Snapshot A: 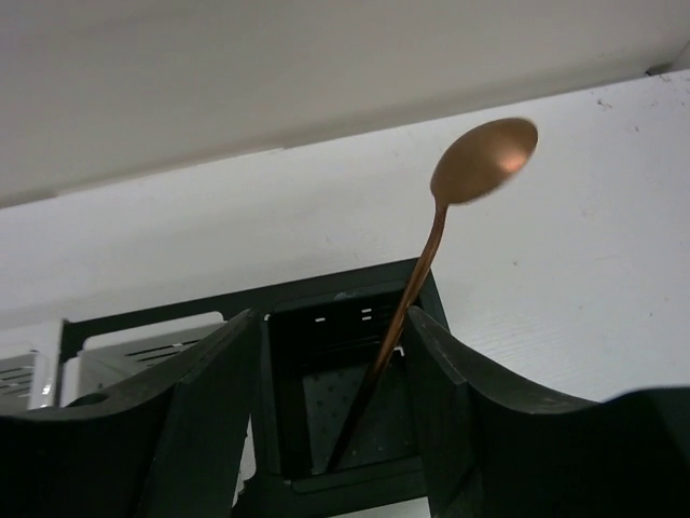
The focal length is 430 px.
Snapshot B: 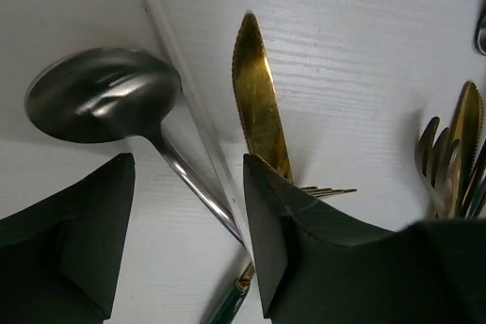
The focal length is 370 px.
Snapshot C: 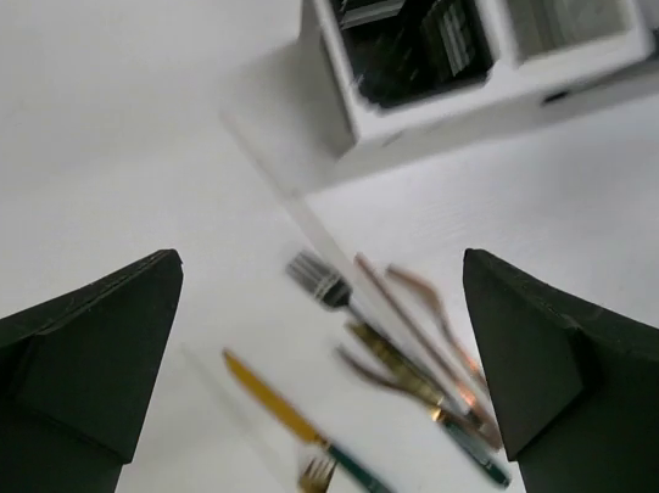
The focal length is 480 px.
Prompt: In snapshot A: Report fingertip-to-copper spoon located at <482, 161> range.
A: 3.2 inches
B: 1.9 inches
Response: A

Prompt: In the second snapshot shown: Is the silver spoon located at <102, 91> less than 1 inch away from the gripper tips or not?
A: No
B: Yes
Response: A

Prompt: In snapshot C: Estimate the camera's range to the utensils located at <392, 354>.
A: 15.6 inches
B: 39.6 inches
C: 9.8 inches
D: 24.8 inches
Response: A

